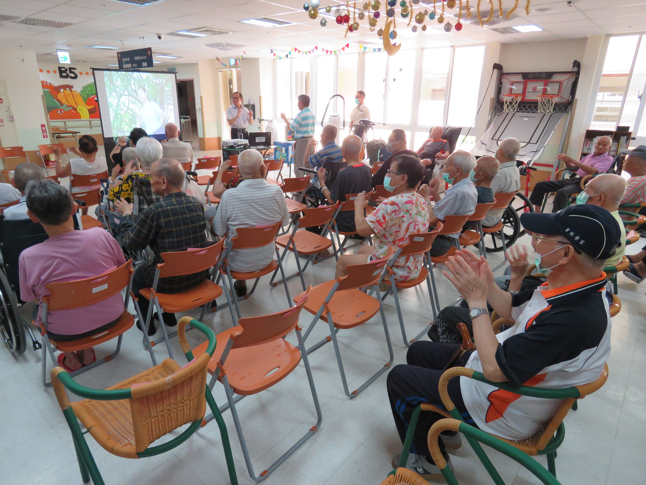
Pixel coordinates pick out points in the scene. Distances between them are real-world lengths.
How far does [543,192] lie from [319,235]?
3585 mm

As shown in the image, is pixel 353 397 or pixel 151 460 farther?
pixel 353 397

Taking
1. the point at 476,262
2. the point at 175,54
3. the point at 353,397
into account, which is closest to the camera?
the point at 476,262

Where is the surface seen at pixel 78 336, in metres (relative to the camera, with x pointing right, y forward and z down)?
(-1.35, 2.07, 0.52)

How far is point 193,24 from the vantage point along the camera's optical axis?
6680 millimetres

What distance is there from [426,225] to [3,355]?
9.97 feet

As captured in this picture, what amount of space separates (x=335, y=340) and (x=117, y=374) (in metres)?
1.44

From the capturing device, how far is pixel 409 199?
2.55 metres

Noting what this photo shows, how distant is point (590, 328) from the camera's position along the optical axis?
3.80 feet

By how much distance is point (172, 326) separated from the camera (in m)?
2.91

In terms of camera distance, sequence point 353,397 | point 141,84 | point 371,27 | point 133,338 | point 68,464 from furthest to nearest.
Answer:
point 141,84
point 371,27
point 133,338
point 353,397
point 68,464

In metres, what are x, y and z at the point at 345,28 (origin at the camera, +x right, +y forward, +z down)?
(0.41, 6.85, -3.89)

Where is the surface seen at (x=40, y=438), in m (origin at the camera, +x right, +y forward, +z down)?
(-1.44, 1.92, 1.00)

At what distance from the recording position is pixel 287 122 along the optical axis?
8031 millimetres

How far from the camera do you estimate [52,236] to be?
6.57ft

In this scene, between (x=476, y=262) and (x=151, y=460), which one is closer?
(x=476, y=262)

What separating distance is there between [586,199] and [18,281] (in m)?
4.02

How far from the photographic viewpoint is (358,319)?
2174 millimetres

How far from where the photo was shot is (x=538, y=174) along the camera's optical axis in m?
8.12

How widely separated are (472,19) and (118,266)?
20.4ft

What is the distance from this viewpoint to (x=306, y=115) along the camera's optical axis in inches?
261

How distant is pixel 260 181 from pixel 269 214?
0.26 metres

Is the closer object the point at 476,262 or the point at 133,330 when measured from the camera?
the point at 476,262
